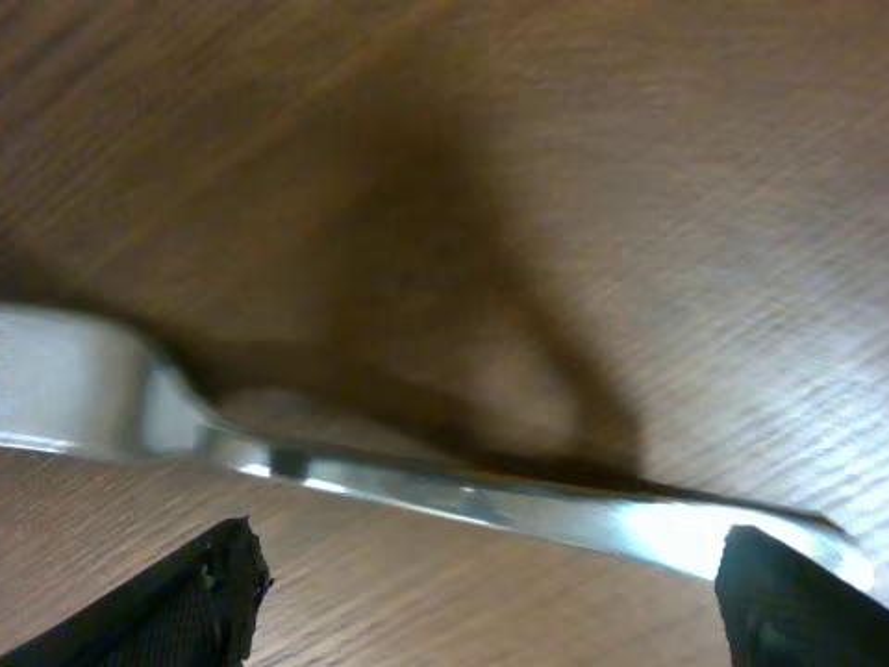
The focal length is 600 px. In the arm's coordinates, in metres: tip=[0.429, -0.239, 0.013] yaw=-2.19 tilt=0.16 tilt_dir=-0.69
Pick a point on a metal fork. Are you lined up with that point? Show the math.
Metal fork: at (21, 378)
Where the gripper would land: (482, 487)
Gap right in the image ≈ -0.079 m
Gap up in the image ≈ 0.023 m
Image right, in the arm's axes = (cos(yaw), sin(yaw)) = (cos(-2.19), sin(-2.19)) = (-0.580, -0.814)
Image up, in the arm's axes = (-sin(yaw), cos(yaw)) = (0.814, -0.580)
Move = gap right × image right + gap up × image up = -0.079 × (-0.580, -0.814) + 0.023 × (0.814, -0.580) = (0.065, 0.051) m
New position = tip + move = (0.429, -0.239) + (0.065, 0.051) = (0.494, -0.188) m
Length of the move = √(0.065² + 0.051²) = 0.083 m
Lined up (within 0.02 m)? 0.083 ≥ 0.02, so no
